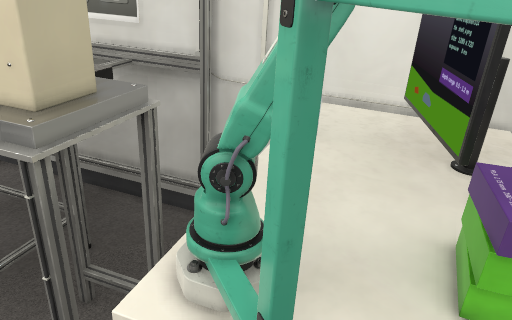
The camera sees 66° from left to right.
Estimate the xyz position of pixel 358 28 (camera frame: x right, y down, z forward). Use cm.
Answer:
(41.9, -53.7, 161.4)

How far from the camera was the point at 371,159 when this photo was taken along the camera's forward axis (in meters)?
1.216

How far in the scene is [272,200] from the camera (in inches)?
14.98

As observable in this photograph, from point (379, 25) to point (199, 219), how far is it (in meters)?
1.292

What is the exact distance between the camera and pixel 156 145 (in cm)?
122.0

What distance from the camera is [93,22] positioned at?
2053 millimetres

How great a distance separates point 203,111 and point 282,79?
164.3 centimetres

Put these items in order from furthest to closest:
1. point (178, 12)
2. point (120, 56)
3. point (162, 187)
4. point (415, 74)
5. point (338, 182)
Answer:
point (162, 187)
point (120, 56)
point (178, 12)
point (415, 74)
point (338, 182)

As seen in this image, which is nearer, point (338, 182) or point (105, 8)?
point (338, 182)

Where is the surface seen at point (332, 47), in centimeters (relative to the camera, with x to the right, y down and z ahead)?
(32.5, -47.8, 167.8)

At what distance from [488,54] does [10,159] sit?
2.871 m

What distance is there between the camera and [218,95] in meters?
1.956

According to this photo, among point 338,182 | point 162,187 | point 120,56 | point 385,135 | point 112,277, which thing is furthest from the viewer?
point 162,187

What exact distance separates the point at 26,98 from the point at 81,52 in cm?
17.7

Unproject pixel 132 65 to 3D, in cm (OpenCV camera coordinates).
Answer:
(-64.7, -49.5, 206.8)

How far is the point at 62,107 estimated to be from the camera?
914mm

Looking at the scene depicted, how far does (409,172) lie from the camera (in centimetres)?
114.6

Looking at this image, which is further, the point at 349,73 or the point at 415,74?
the point at 349,73

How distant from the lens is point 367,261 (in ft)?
2.515

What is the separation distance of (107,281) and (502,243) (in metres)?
1.368

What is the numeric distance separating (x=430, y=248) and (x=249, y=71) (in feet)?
4.125

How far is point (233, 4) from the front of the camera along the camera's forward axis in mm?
1758

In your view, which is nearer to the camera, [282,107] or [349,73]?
[282,107]
